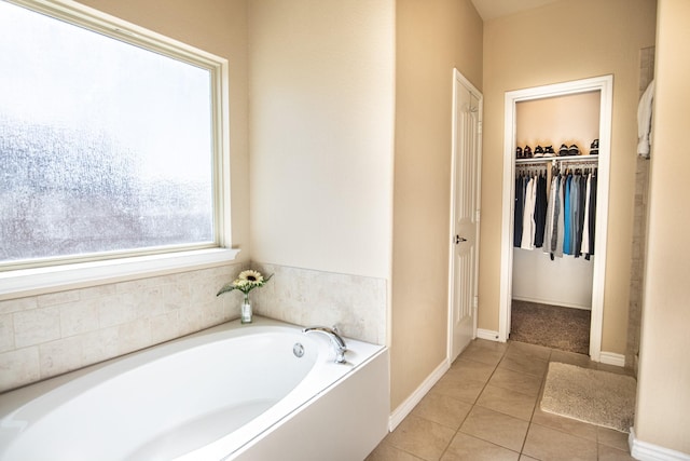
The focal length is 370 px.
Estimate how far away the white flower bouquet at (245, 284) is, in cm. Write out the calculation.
Endpoints: (216, 296), (273, 274)
Real size: about 38.0 cm
Size in pixels = sqrt((273 - 216)^2 + (296 - 274)^2) = 61 px
Depth = focal length * real size / size in pixels = 370 * 38.0 / 61 = 230.5 cm
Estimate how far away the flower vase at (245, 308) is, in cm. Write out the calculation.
Endpoints: (246, 293), (246, 323)
Real size: about 19.2 cm
Size in pixels = 323 - 293 = 30 px
Depth = focal length * real size / size in pixels = 370 * 19.2 / 30 = 236.8 cm
